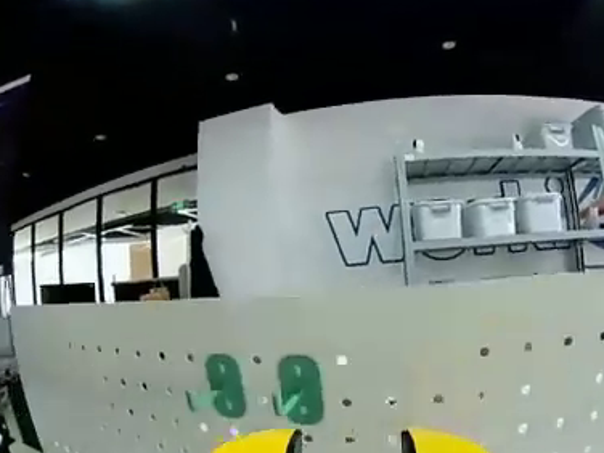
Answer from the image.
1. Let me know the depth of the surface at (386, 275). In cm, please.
254.5
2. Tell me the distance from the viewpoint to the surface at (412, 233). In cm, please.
197.7
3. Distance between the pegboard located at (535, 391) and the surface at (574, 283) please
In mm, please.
65
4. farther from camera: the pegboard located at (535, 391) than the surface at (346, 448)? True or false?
False.
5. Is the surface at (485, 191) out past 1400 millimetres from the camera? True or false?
True.
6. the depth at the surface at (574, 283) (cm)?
13.9
